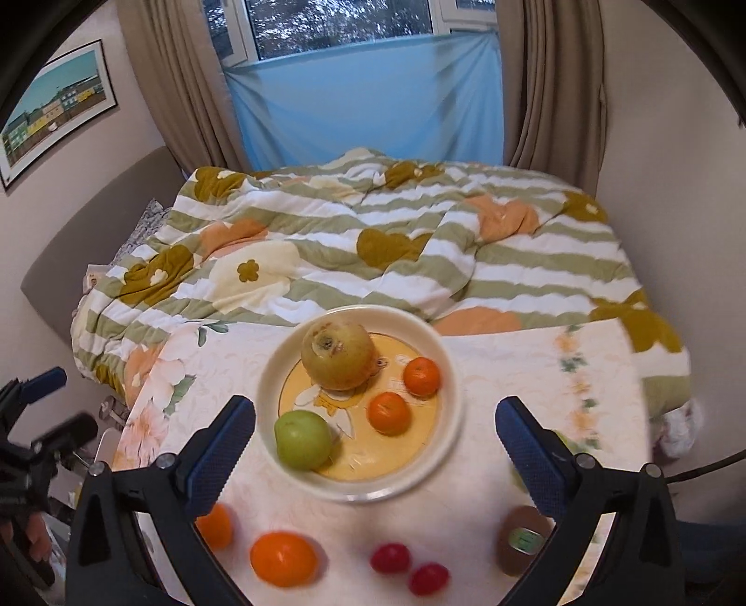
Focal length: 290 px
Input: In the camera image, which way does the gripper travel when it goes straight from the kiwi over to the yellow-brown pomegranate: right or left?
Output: left
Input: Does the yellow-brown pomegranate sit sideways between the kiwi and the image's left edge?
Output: yes
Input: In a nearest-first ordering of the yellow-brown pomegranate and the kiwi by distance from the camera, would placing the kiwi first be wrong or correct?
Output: correct
